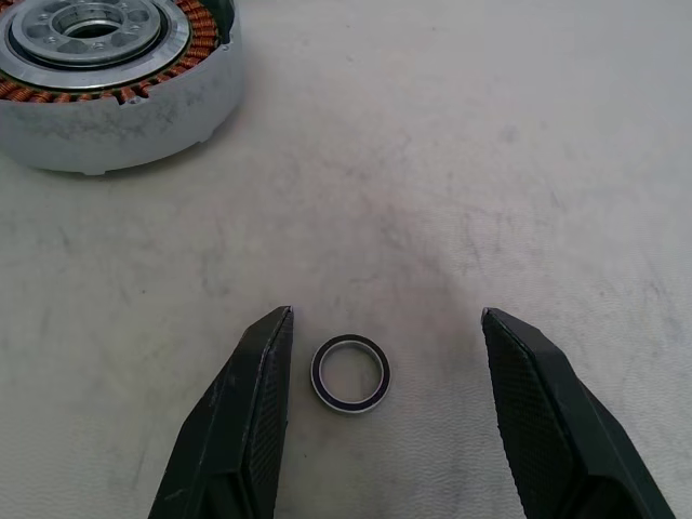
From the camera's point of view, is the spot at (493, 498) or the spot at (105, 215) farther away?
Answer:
spot at (105, 215)
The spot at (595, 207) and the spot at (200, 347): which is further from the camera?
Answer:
spot at (595, 207)
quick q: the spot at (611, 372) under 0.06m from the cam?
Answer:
Nope
